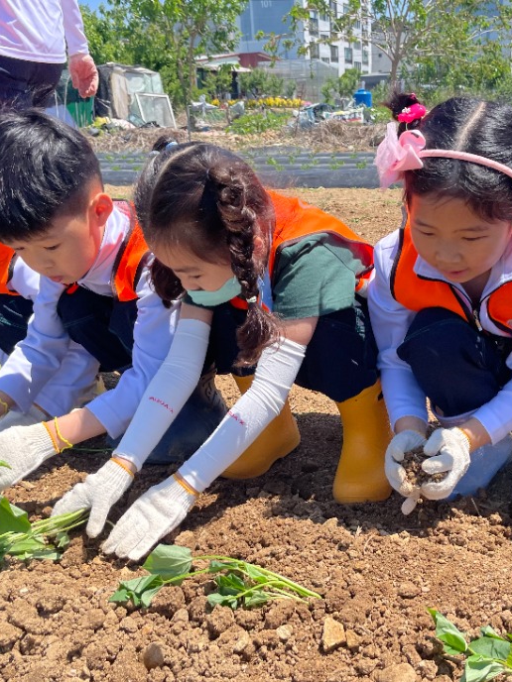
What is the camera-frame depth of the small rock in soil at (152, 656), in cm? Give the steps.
Edge pixels: (152, 642), (152, 668)
Physical size across the line of sight ≈ 4.6 cm
Apparent size = 668 - 642 = 26 px
Focal length ≈ 710 px
Depth = focal length × physical size / apparent size = 710 × 4.6 / 26 = 125.6 cm
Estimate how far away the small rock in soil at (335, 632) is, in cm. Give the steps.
Edge pixels: (330, 616), (330, 652)
Physical size across the line of sight ≈ 6.2 cm
Apparent size = 652 - 616 = 36 px
Depth = focal length × physical size / apparent size = 710 × 6.2 / 36 = 122.3 cm
